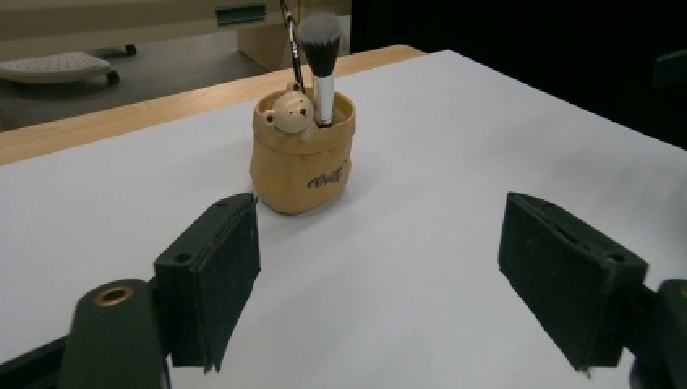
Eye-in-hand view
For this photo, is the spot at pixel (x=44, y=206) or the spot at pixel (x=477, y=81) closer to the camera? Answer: spot at pixel (x=44, y=206)
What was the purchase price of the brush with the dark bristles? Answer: The purchase price of the brush cannot be determined from the photo.
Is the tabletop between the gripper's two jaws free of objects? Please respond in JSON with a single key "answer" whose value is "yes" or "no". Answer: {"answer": "yes"}
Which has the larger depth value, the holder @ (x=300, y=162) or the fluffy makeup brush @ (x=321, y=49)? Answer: holder
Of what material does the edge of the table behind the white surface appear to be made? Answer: Light-coloured wood
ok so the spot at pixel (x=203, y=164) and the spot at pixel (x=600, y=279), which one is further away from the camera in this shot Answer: spot at pixel (x=203, y=164)
